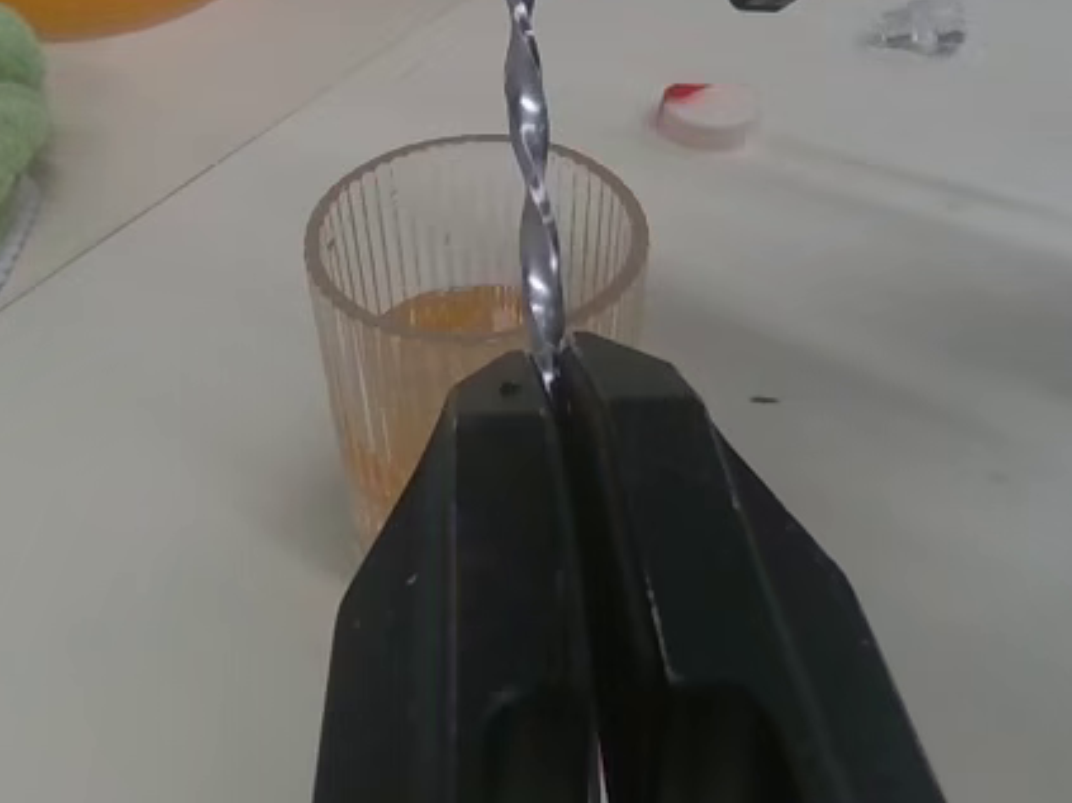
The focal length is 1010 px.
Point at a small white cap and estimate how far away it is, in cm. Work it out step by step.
Pixel: (710, 112)
Edges: (655, 117), (756, 117)
Span in the image = 756 − 655 = 101 px
Physical span ≈ 3.8 cm
Depth = focal length × physical span / span in the image = 1010 × 3.8 / 101 = 38.0 cm
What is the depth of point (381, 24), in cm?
47.8
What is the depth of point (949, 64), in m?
0.419
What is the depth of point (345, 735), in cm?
5.8
